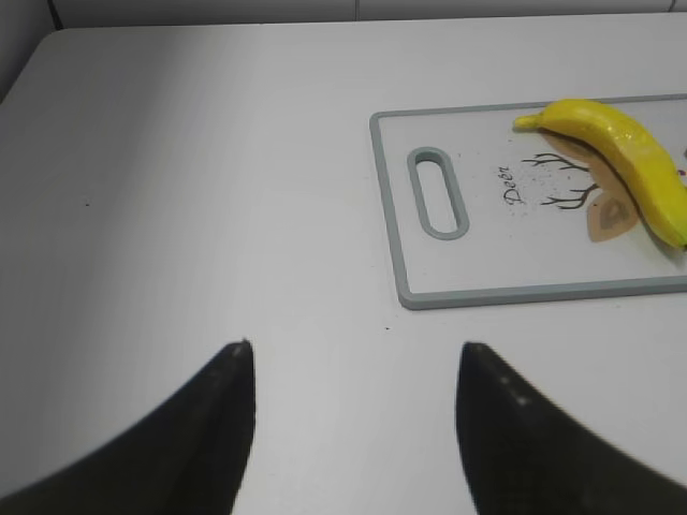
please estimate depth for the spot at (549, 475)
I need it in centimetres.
7.1 centimetres
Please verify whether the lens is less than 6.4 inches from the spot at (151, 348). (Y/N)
N
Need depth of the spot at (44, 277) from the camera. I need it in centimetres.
41.3 centimetres
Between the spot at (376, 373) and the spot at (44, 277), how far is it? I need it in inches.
10.5 inches
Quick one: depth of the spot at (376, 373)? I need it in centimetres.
36.0 centimetres
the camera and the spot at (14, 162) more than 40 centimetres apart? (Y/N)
Y
